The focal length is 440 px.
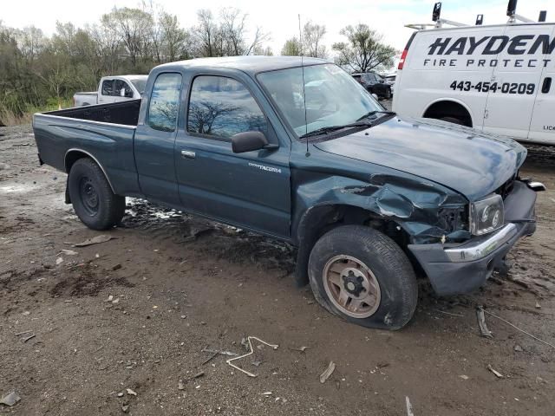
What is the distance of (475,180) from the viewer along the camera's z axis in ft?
9.15

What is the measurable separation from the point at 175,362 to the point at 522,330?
2.42 meters

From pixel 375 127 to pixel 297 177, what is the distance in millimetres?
901

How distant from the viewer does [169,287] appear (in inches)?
154

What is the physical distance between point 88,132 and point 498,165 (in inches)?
163

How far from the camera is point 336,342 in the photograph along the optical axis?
3.05 metres

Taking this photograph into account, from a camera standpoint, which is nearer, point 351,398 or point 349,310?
point 351,398

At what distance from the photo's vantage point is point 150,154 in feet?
13.9

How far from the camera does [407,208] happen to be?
271 centimetres

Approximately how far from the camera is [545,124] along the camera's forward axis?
6773 millimetres

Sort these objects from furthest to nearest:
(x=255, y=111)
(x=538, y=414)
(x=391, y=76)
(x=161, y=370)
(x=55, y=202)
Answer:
(x=391, y=76), (x=55, y=202), (x=255, y=111), (x=161, y=370), (x=538, y=414)

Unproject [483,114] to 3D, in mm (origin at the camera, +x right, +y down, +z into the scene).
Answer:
(3432, -1554, 7293)

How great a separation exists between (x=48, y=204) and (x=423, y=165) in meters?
5.61

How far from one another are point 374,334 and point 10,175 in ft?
25.7

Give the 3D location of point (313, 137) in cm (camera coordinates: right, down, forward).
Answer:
(28, -54, 337)

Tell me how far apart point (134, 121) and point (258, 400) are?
4749 mm

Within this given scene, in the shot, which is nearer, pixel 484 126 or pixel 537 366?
pixel 537 366

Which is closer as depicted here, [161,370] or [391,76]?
[161,370]

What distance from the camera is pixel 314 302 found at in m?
3.57

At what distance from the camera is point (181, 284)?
3951 mm

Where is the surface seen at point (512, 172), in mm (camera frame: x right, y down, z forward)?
(1684, -252, 3143)

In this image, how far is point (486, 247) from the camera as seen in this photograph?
8.89 feet

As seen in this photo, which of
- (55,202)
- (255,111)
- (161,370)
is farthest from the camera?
(55,202)
